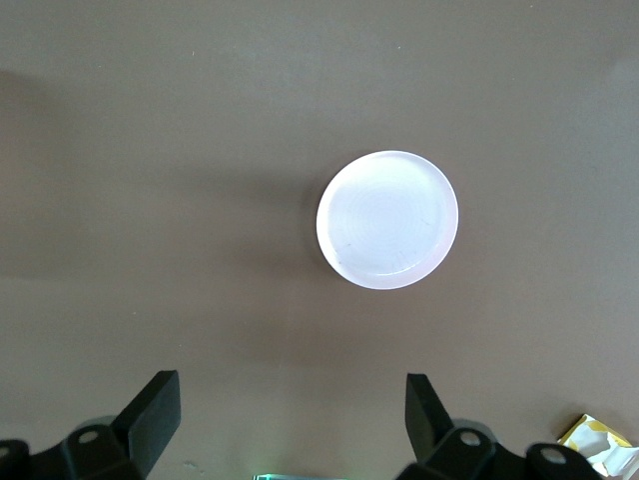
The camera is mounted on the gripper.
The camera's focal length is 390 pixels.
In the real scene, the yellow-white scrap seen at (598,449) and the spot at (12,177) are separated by 95 cm, point to point.
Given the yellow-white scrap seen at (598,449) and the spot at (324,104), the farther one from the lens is the yellow-white scrap seen at (598,449).
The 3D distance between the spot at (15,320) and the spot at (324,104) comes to 51 cm.
